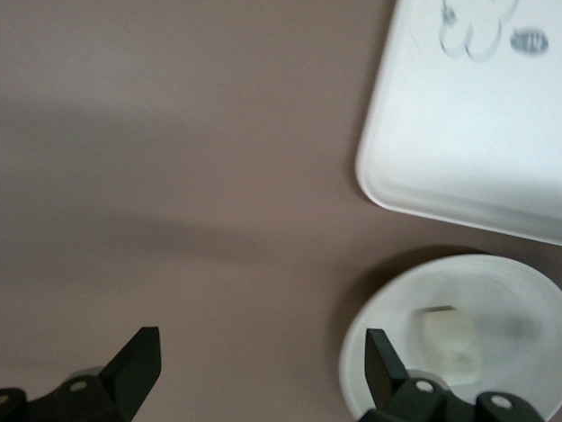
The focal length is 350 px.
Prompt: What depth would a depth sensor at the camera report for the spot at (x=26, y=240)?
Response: 29.6 centimetres.

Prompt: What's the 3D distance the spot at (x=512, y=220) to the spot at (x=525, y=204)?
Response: 1.6 centimetres.

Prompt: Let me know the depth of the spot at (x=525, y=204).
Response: 28.0 centimetres.

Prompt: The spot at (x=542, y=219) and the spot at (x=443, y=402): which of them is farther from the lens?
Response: The spot at (x=542, y=219).

